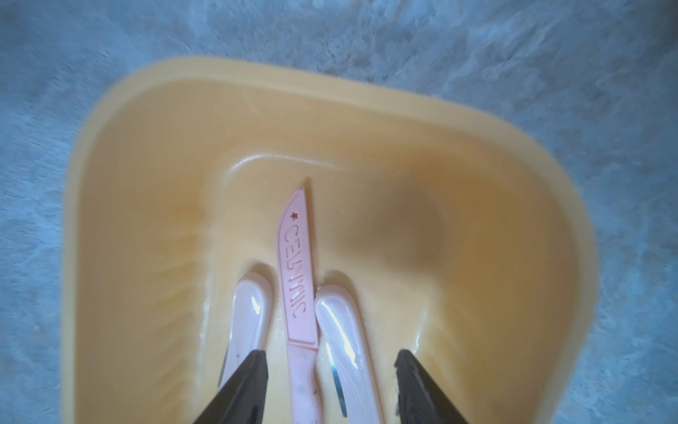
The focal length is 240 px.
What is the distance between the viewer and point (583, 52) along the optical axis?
0.112 metres

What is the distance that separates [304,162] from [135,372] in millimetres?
134

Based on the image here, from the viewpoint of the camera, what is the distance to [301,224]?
0.130 metres

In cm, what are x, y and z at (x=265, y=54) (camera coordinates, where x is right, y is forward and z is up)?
(-3.6, 13.1, 8.6)

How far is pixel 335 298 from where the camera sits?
0.132m

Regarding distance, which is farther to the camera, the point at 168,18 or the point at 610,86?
the point at 168,18

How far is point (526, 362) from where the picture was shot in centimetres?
7.8

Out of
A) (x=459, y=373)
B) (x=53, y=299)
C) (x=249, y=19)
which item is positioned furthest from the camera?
(x=53, y=299)

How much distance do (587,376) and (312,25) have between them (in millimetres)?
236

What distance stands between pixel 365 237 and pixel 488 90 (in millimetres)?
94

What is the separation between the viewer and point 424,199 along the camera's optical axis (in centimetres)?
12.3

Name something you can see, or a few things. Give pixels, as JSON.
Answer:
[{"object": "yellow box", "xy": [256, 69]}]

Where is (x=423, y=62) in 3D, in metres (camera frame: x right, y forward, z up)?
(0.048, 0.122, 0.076)

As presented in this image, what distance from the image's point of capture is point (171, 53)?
0.452 feet

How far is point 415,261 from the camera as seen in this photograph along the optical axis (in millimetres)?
131

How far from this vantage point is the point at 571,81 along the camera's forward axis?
0.115m

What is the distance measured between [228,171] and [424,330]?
14.0 centimetres

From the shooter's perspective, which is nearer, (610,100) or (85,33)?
(610,100)
